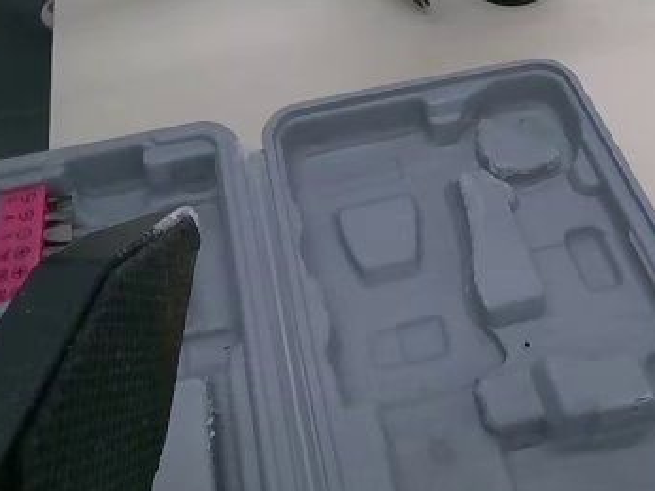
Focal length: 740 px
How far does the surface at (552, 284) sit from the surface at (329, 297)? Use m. 0.072 m
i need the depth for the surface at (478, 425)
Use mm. 216 mm
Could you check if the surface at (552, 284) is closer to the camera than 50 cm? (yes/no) yes
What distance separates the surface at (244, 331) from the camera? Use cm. 22.6 cm
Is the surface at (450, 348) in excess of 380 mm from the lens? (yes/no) no
